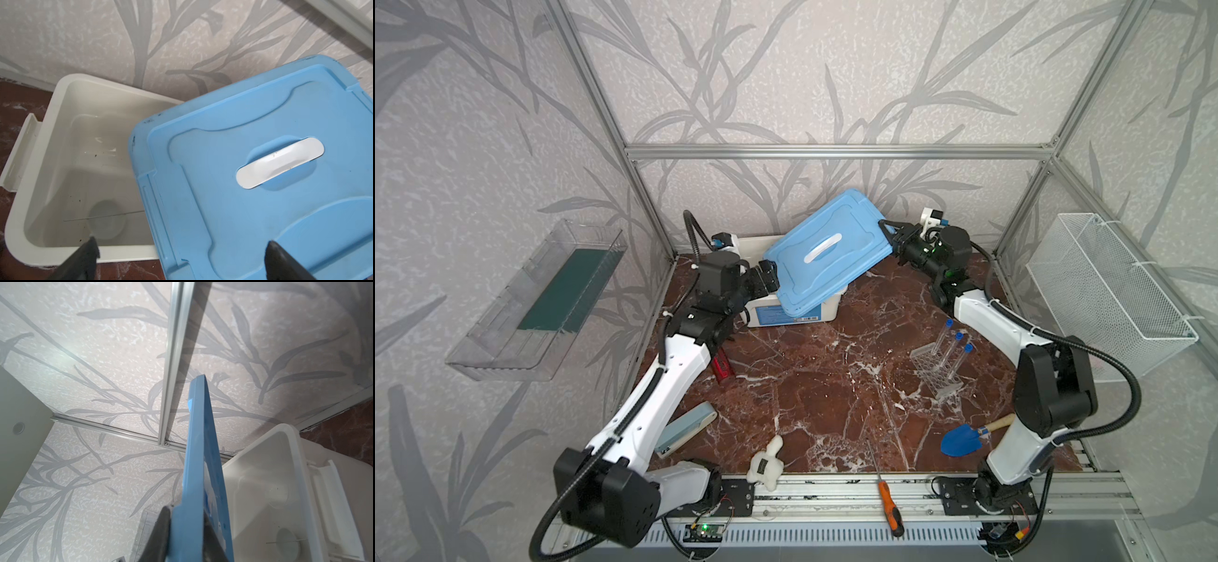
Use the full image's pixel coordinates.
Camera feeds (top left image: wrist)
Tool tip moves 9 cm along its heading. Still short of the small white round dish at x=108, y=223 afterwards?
Yes
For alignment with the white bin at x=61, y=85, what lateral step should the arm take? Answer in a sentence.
The arm's lateral step to align the jaws with the white bin at x=61, y=85 is 16.4 cm left.
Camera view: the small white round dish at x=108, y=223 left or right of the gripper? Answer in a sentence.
Horizontally, the small white round dish at x=108, y=223 is offset from the gripper to the left.
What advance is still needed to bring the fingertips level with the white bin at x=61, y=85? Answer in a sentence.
Moving straight along its axis, the tool tip reaches the level of the white bin at x=61, y=85 after 21.7 cm.
